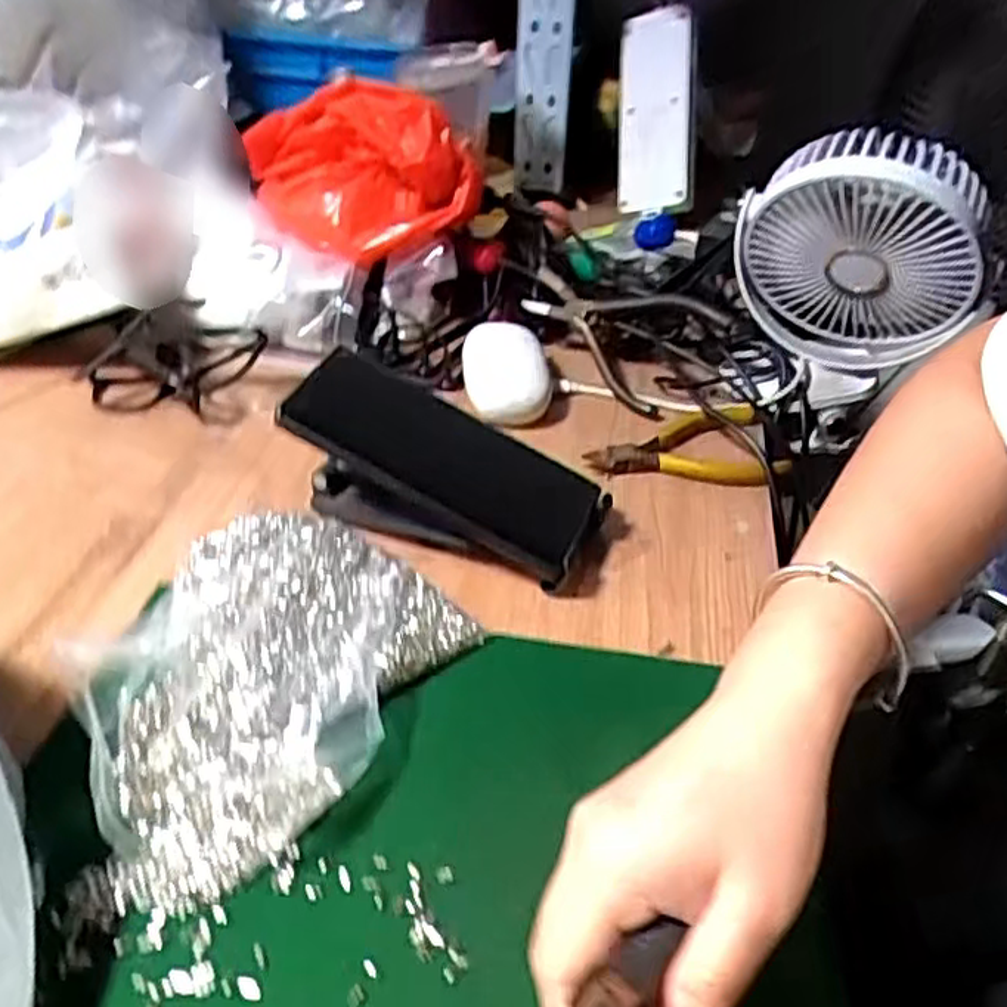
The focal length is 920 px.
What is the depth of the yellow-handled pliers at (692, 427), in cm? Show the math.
Edge pixels: (583, 460), (789, 460)
Real span across the line of sight ≈ 12.5 cm
Span in the image = 789 - 583 = 206 px
Depth = focal length * real span / span in the image = 920 * 12.5 / 206 = 55.8 cm
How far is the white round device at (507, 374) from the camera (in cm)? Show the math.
Edge pixels: (507, 322), (507, 426)
Real span across the line of sight ≈ 6.8 cm
Span in the image = 426 - 322 = 104 px
Depth = focal length * real span / span in the image = 920 * 6.8 / 104 = 60.2 cm
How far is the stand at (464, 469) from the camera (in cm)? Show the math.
Edge pixels: (308, 374), (587, 543)
Real span across the line of sight ≈ 16.8 cm
Span in the image = sqrt((587 - 308)^2 + (543 - 374)^2) = 326 px
Depth = focal length * real span / span in the image = 920 * 16.8 / 326 = 47.4 cm
